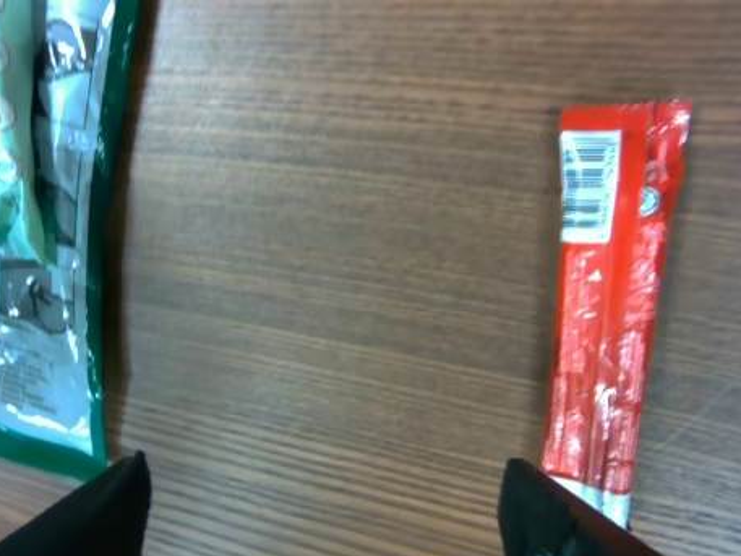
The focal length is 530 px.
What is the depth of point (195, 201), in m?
0.21
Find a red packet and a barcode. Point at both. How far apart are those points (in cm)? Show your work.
Red packet: at (623, 140), depth: about 15.0 cm
Barcode: at (591, 148), depth: about 15.3 cm
Difference in the image plane: about 0.8 cm
Depth difference = 15.3 - 15.0 = 0.3 cm
Total distance = sqrt(difference in the image plane^2 + depth difference^2) = sqrt(0.8^2 + 0.3^2) = 0.9 cm
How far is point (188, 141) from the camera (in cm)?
20.0
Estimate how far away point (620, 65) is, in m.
0.15
